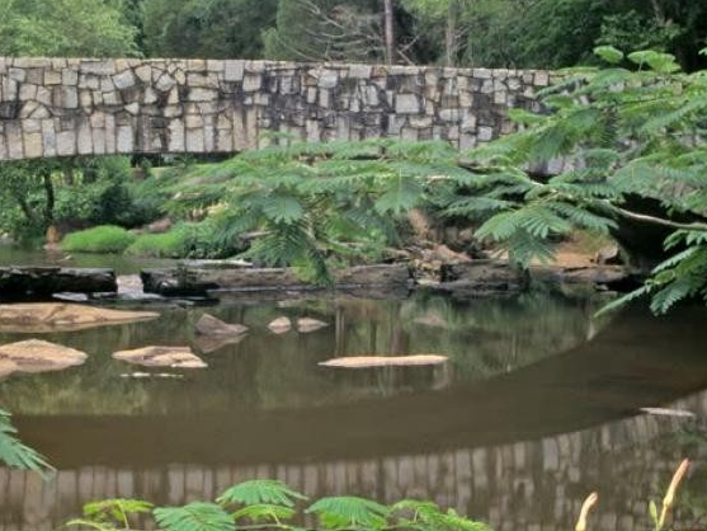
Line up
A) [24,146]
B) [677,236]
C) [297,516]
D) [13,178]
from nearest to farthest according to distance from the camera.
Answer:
[677,236], [297,516], [24,146], [13,178]

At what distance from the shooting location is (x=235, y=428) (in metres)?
8.23

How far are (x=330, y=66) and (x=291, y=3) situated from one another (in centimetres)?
1775

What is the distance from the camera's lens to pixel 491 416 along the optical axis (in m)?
8.81

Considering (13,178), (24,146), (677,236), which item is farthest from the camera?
(13,178)

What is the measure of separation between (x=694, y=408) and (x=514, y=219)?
6.23 metres

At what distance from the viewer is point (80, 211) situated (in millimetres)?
26918

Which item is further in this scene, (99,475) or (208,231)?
(99,475)

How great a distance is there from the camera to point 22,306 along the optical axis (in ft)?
44.6

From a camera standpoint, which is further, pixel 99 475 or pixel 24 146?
pixel 24 146

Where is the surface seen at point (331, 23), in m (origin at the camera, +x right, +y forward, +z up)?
(-0.51, 29.31, 5.74)

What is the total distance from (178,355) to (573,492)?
5039 mm

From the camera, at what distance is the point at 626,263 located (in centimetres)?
1953

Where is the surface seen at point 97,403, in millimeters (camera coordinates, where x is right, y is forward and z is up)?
(-1885, 9034, -1012)

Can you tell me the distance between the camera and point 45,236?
26356mm

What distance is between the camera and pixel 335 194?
4134mm

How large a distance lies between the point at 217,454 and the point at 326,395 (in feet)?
6.97

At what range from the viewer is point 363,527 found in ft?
4.96

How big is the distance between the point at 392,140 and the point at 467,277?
13994mm

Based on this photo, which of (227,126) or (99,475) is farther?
(227,126)

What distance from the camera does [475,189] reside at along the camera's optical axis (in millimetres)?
4396

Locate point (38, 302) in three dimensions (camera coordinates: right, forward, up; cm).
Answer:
(-383, 1495, -46)

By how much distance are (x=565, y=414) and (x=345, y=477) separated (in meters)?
2.51
